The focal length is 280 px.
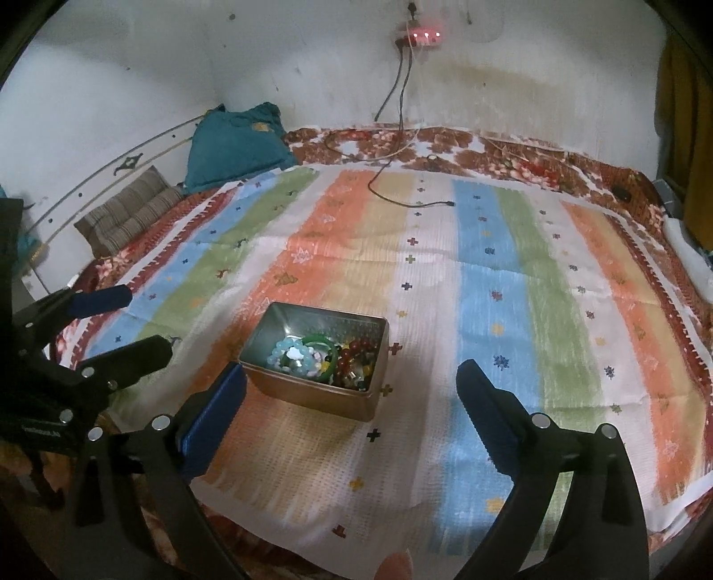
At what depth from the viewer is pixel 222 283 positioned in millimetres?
442

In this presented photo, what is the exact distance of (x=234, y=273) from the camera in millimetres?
458

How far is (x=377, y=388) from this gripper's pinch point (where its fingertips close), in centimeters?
15.3

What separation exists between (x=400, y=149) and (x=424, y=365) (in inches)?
30.77

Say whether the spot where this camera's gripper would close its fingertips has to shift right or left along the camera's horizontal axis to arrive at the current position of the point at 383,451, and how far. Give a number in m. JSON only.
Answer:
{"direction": "right", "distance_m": 0.026}

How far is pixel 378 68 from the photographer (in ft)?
2.597

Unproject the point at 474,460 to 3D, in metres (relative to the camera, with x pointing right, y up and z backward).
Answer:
(0.119, -0.169, -0.218)

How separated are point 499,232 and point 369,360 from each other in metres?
0.382

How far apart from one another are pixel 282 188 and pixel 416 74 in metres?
0.688

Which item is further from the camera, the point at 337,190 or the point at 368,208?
the point at 337,190

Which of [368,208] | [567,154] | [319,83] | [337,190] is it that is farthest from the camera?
[319,83]

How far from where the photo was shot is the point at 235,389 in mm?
97

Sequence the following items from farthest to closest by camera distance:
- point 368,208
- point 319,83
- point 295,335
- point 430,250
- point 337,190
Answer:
point 319,83, point 337,190, point 368,208, point 430,250, point 295,335

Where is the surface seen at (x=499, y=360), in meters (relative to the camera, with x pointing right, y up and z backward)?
(0.178, -0.085, -0.300)

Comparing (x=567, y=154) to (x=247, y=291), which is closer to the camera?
(x=247, y=291)

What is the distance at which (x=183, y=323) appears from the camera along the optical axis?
0.376m

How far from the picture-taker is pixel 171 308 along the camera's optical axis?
40.3 cm

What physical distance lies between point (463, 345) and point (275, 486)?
0.270m

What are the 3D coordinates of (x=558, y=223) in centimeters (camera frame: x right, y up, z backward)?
(49.5, 16.8, -52.1)

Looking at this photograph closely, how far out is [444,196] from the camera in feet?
1.998

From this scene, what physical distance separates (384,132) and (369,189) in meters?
0.476

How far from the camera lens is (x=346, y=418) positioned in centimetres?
27.0

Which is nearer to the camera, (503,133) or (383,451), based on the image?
(383,451)

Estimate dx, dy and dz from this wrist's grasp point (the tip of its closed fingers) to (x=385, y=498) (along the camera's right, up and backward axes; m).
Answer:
(0.026, -0.152, -0.069)

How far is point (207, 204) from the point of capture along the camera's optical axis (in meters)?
0.698

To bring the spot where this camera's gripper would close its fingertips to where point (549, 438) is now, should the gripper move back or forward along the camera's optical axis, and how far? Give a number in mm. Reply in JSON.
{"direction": "back", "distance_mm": 72}

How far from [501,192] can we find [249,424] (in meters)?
0.751
